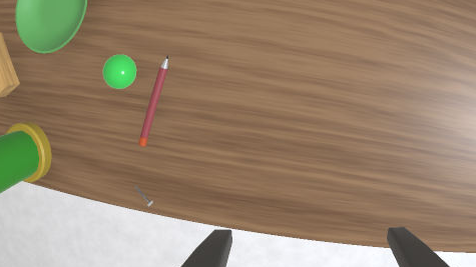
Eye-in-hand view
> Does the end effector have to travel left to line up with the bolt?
Yes
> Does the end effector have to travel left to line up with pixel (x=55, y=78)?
Yes
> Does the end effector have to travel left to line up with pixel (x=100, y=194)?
Yes
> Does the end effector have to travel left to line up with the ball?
Yes
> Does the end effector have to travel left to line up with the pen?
Yes
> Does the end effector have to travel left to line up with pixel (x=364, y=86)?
No
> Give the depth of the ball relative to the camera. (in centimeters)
36.4cm
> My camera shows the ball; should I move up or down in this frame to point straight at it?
Up
